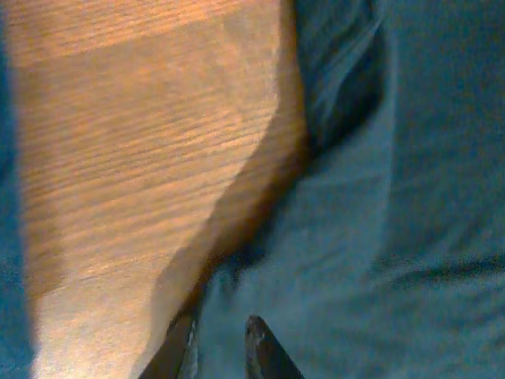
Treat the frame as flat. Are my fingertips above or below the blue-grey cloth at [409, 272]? below
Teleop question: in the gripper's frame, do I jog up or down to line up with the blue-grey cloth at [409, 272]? down
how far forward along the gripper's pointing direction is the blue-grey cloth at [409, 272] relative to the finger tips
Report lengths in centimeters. 10.8
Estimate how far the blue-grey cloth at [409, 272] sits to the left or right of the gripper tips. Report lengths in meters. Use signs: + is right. 0.111
